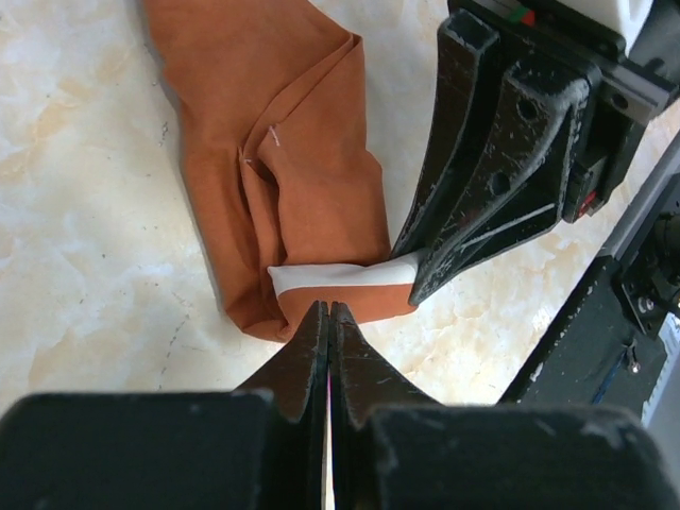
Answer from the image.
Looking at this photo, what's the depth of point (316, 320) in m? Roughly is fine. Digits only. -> 0.13
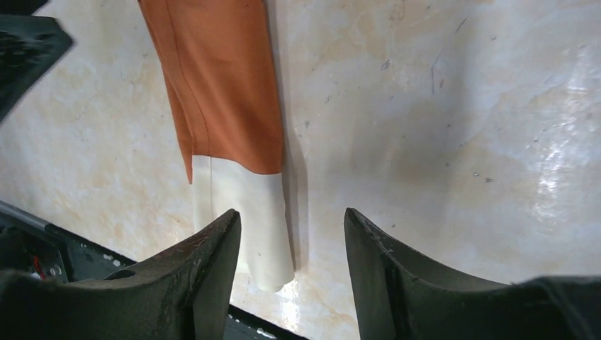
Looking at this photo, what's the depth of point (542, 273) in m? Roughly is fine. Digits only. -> 0.14
